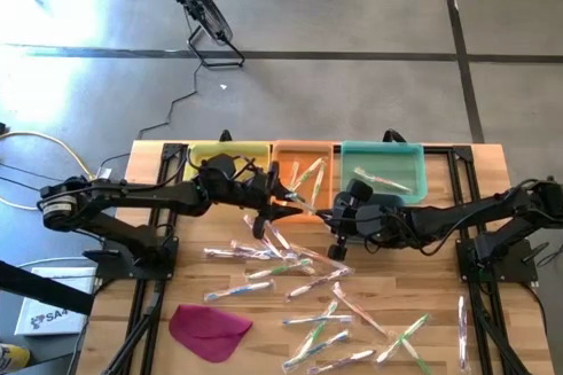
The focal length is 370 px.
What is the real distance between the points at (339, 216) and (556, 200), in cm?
40.6
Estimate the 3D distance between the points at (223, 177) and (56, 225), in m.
0.31
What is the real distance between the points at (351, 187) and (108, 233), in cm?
54.4
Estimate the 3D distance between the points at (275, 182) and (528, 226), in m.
0.55
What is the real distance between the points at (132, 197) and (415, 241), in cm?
56.4
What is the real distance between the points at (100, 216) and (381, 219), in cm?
58.8
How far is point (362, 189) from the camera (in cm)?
82.3
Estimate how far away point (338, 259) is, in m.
0.81
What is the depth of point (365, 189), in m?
0.83
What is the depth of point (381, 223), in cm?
69.1
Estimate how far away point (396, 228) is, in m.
0.73
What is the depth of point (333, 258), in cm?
80.3
